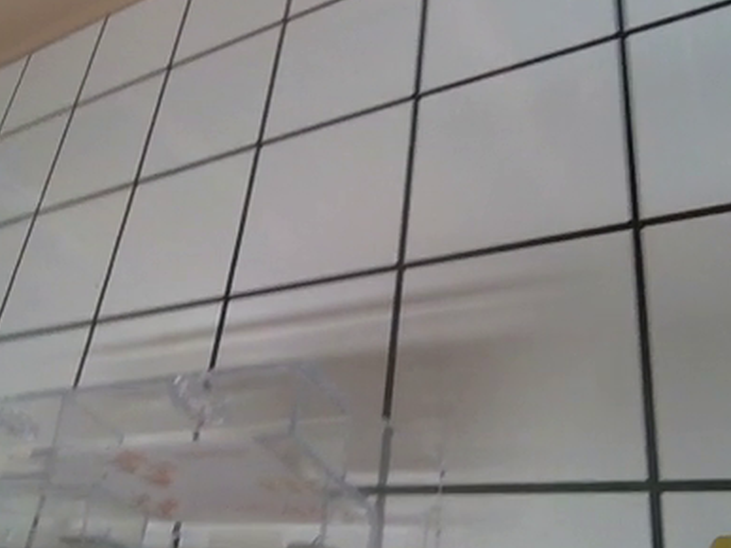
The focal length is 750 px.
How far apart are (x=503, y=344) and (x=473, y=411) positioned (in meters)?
0.028

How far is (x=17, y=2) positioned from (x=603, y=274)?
59.0cm

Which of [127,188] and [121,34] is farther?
[121,34]

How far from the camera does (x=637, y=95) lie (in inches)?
12.49

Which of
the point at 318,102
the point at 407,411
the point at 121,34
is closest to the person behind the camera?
the point at 407,411

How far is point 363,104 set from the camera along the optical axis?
400mm

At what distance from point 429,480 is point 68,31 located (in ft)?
1.788

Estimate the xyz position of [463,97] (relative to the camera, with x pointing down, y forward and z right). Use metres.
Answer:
(-0.085, 0.367, 0.047)

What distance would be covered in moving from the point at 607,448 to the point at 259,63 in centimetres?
32.3

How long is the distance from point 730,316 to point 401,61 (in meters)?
0.220

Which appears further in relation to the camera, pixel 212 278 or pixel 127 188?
pixel 127 188

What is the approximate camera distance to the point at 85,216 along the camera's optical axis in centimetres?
48.5

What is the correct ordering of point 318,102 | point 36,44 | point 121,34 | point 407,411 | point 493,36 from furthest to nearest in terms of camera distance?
1. point 36,44
2. point 121,34
3. point 318,102
4. point 493,36
5. point 407,411

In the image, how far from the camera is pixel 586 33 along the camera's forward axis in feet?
1.142

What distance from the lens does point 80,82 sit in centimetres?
58.5

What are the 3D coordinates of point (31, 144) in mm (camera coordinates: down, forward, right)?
(-102, 577, -264)

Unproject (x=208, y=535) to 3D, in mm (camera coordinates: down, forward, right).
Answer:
(113, 313, -68)

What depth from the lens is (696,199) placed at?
0.282m

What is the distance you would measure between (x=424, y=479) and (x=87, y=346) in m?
0.232

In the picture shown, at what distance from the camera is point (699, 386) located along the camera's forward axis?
24.8 cm

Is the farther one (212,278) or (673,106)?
(212,278)

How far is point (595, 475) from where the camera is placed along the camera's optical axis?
250 millimetres

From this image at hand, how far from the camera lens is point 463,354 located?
297 millimetres
